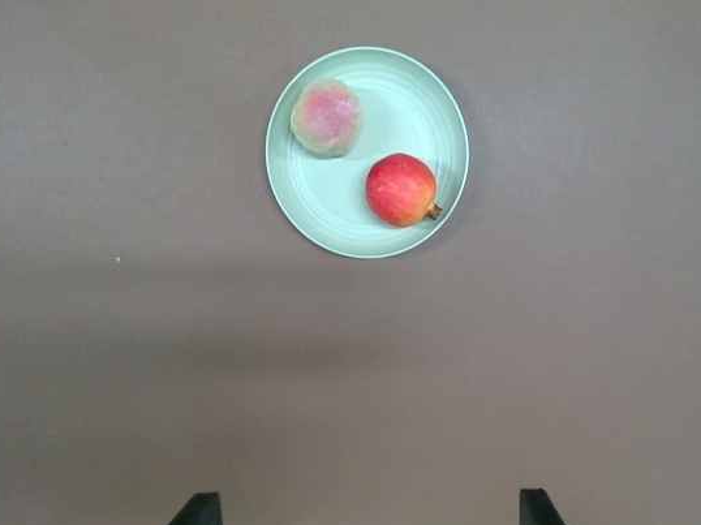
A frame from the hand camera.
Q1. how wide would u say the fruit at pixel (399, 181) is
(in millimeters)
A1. Approximately 74 millimeters.

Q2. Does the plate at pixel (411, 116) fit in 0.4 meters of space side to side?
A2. Yes.

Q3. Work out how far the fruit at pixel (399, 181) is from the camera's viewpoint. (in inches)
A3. Approximately 20.3 inches.

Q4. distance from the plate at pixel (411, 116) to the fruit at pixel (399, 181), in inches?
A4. Approximately 4.0 inches.

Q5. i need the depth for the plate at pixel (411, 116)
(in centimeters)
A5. Approximately 56.6 centimeters.

